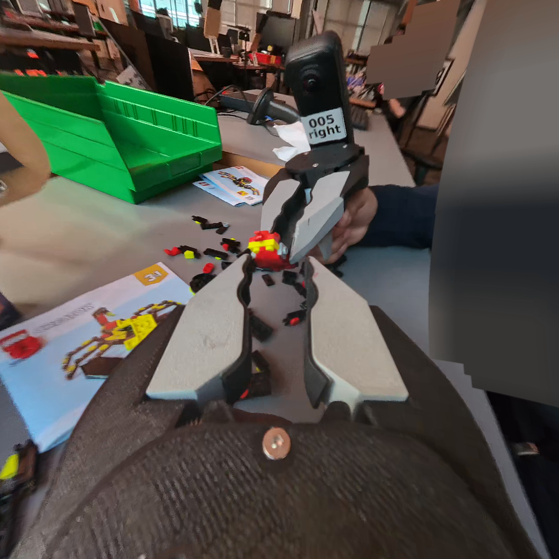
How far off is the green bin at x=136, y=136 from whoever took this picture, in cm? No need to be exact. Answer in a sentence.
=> The green bin at x=136, y=136 has a depth from the camera of 48 centimetres.
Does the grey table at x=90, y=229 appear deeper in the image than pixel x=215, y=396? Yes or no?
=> Yes
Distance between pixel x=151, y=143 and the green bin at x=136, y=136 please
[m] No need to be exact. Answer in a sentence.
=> Between pixel x=151, y=143 and the green bin at x=136, y=136, the distance is 0.04 metres.
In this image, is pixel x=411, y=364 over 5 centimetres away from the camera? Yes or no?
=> Yes
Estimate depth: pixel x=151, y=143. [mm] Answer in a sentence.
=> Seen from the camera, pixel x=151, y=143 lies at a depth of 482 millimetres.
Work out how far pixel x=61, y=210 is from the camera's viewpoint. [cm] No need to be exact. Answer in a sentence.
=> From where the picture was taken, pixel x=61, y=210 is about 30 centimetres away.
